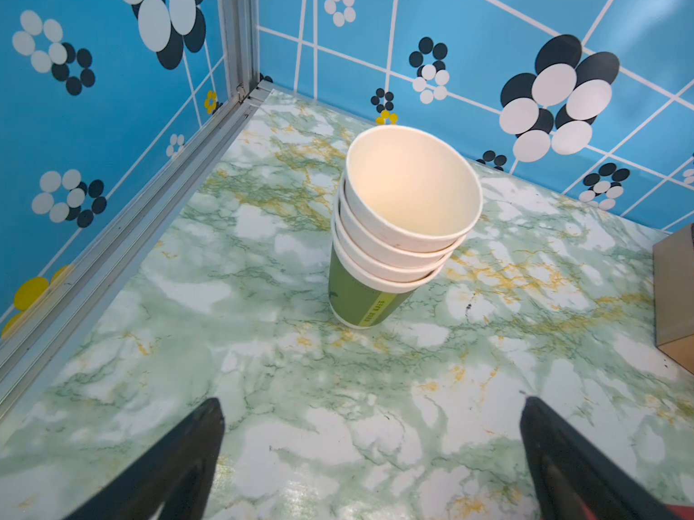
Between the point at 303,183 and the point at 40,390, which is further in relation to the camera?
the point at 303,183

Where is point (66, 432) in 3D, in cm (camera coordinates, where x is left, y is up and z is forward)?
(18.3, -10.5, 22.3)

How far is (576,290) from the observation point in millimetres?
374

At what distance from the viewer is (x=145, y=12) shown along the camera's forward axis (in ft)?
0.974

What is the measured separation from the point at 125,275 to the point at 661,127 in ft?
2.273

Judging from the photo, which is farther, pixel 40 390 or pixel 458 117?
pixel 458 117

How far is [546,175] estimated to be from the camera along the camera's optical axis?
500 mm

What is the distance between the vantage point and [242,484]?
0.225m

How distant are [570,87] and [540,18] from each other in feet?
0.340

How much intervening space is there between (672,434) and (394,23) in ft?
1.816

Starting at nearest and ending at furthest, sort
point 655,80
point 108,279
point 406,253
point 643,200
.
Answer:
point 406,253 → point 108,279 → point 655,80 → point 643,200

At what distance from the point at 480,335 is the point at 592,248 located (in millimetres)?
263

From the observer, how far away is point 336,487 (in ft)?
0.763

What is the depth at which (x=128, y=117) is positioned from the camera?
1.060 ft

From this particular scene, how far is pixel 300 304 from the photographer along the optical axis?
0.975ft

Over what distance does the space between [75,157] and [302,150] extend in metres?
0.224

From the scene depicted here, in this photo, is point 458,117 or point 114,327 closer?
point 114,327

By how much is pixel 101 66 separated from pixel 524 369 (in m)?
0.480

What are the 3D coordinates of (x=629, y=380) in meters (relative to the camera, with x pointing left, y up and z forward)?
(-0.314, -0.127, 0.323)

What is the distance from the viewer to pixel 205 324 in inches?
10.73

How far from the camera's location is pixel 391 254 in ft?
0.567

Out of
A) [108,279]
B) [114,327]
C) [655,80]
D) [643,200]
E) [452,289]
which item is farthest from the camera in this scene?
[643,200]

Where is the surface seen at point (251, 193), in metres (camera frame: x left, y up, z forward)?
(0.107, 0.072, 0.352)
